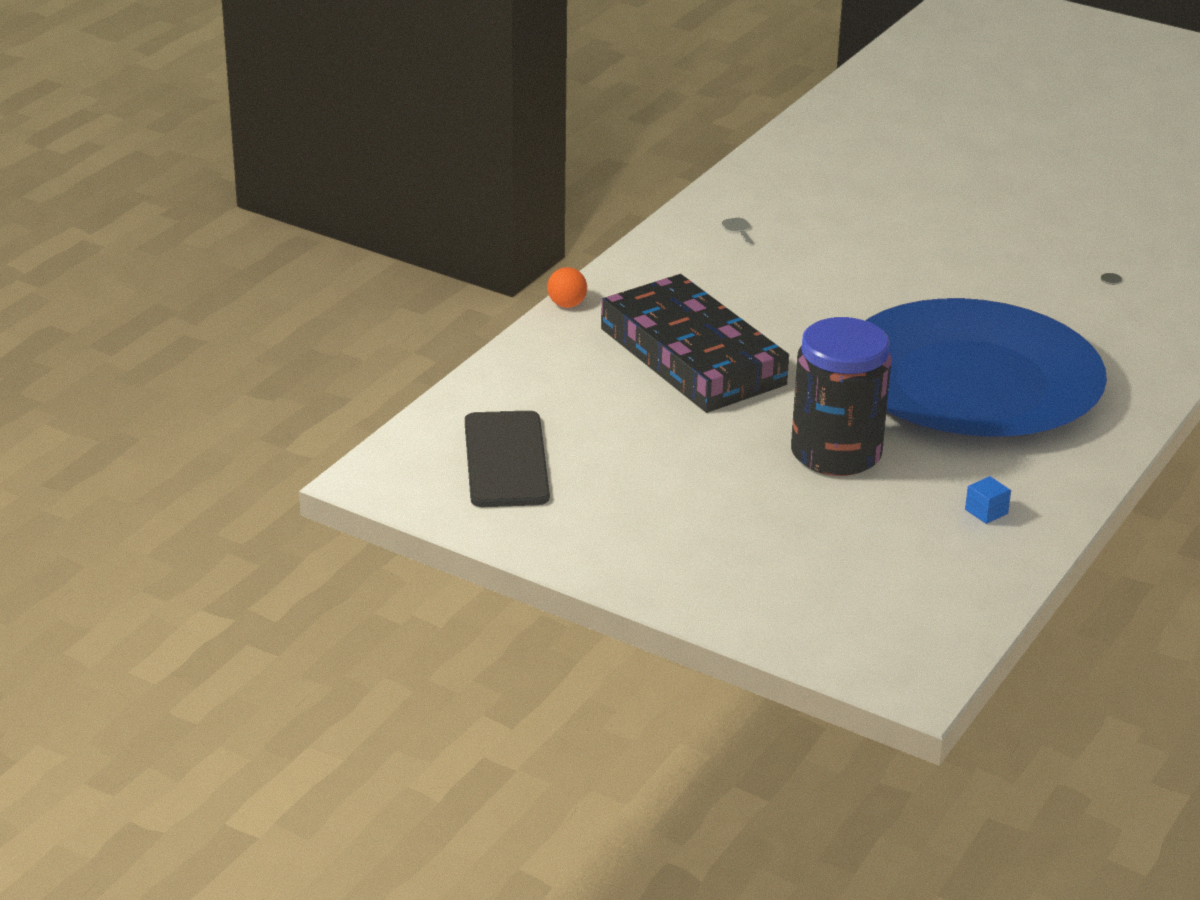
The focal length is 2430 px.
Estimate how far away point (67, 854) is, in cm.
262.9
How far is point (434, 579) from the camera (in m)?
3.051
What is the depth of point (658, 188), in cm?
393.7
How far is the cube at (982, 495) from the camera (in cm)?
217.1
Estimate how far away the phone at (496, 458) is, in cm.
217.8
